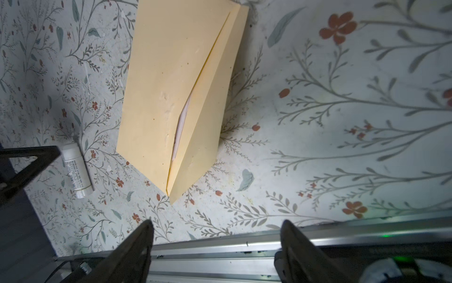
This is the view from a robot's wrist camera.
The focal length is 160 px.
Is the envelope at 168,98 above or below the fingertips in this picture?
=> above
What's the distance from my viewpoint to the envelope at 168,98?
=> ~138 mm
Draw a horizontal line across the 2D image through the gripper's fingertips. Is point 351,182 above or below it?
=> above
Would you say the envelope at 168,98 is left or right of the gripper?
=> left
